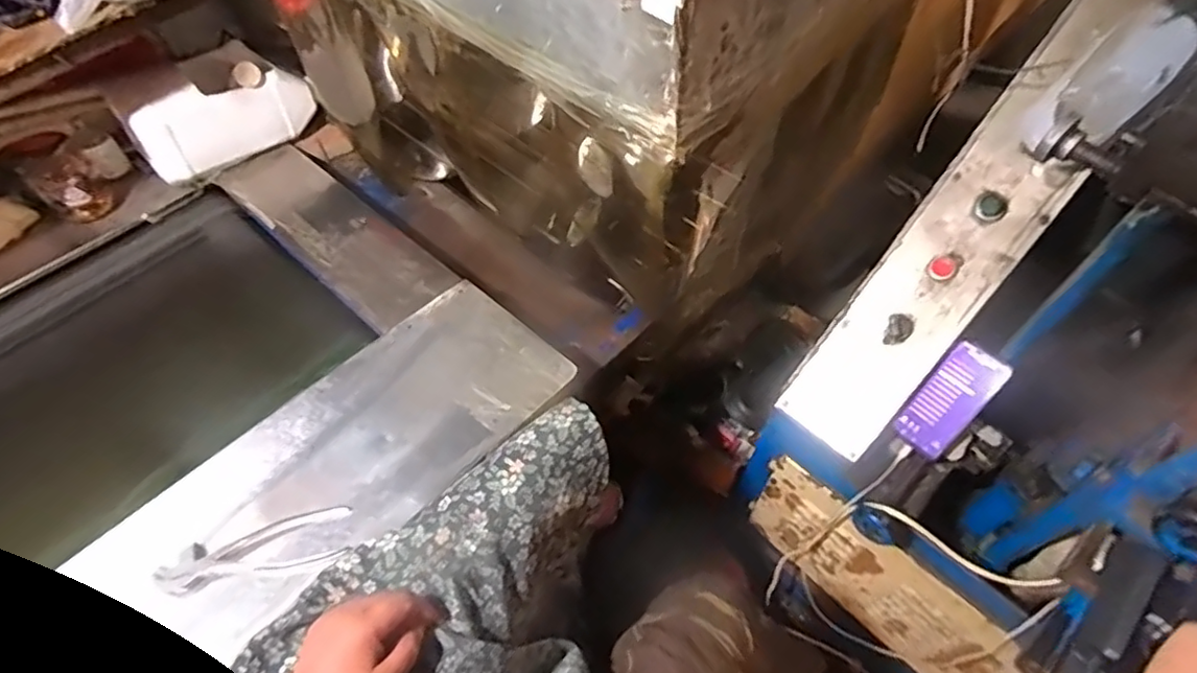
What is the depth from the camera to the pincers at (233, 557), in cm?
65.7
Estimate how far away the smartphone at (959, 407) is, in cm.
84.7
